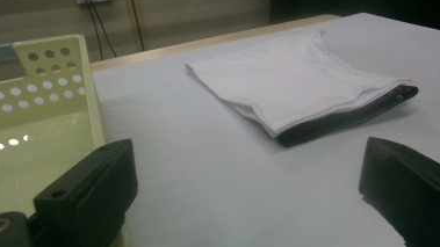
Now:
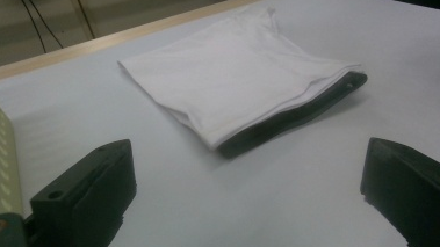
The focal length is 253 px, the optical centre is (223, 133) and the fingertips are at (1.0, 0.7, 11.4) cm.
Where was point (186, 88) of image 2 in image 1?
[247, 89]
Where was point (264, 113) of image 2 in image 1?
[320, 111]
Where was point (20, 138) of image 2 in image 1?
[107, 116]
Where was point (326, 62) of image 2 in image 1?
[376, 76]
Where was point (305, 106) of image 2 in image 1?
[357, 110]
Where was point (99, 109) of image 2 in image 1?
[169, 100]
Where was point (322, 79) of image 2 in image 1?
[373, 89]
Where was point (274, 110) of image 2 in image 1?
[329, 110]
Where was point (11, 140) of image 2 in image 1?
[101, 116]
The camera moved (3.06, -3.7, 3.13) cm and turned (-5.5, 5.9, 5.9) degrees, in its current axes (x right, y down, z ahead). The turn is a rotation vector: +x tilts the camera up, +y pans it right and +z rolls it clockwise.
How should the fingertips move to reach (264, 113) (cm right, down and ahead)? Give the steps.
Match in image 1: (320, 111)
Lens distortion: small
Corrected for the turn = (320, 111) rotated by (5.5, -5.9, -5.9) degrees = (288, 79)
Disparity in y = 79 − 113 = -34 px
Pixels from centre = 79 − 133 = -54 px
Depth = (focal length × move down − pixels from centre × move ahead) / disparity = (253 × (-3.7) − (-54) × 3.13) / (-34) = (-936.1 − (-169.02)) / (-34) = -767.08 / (-34) = 22.6 cm
Right of the camera = (x − centre x) × depth / focal length = (264 − 223) × 22.6 / 253 = 3.7 cm
Down from the camera = (y − centre y) × depth / focal length = (113 − 133) × 22.6 / 253 = -1.8 cm
Offset = (right, down, depth) − fingertips = (3.7, -1.8, 22.6) − (1.0, 0.7, 11.4) = (2.7, -2.5, 11.2) cm
Between the fingers? no
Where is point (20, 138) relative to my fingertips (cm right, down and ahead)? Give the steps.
Match in image 1: (107, 116)
Lens distortion: small
Corrected for the turn = (107, 116) rotated by (5.5, -5.9, -5.9) degrees = (70, 104)
Disparity in x = 70 − 20 = 50 px
Pixels from centre = 70 − 223 = -153 px
Depth = (focal length × move right − pixels from centre × move ahead) / disparity = (253 × 3.06 − (-153) × 3.13) / 50 = (774.18 − (-478.89)) / 50 = 1253.07 / 50 = 25.1 cm
Right of the camera ≈ -20.4 cm
Down from the camera ≈ 0.5 cm
Offset = (right, down, depth) − fingertips = (-20.4, 0.5, 25.1) − (1.0, 0.7, 11.4) = (-21.4, -0.2, 13.7) cm
Between the fingers? no
